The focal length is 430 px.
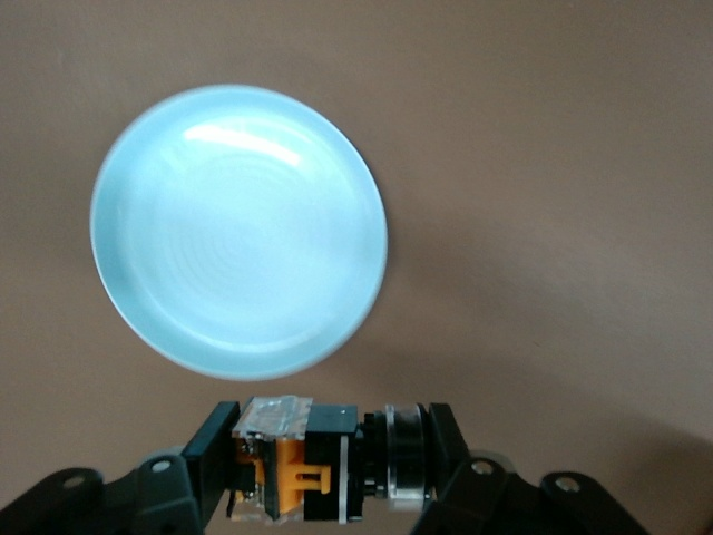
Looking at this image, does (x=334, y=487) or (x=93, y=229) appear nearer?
(x=334, y=487)

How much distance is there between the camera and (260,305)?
296 millimetres

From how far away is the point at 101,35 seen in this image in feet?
0.862

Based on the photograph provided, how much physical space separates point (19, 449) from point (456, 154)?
1.237 feet

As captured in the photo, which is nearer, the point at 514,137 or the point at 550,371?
the point at 514,137

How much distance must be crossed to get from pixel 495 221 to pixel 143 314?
0.246 meters

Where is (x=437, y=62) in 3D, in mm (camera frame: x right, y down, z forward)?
(49, -134, 274)

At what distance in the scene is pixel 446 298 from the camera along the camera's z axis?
30.5cm

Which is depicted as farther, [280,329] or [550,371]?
[550,371]

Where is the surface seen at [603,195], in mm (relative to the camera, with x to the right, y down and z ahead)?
(167, -53, 295)

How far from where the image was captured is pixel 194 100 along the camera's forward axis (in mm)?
259

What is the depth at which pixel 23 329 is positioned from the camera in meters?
0.297

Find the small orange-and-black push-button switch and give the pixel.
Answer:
[295,459]

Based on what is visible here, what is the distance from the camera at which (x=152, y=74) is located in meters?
0.268

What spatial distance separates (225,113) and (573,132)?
22.6 centimetres

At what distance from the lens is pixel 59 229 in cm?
28.4

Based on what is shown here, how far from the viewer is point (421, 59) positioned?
273mm

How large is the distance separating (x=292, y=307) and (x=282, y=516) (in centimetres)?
17.1
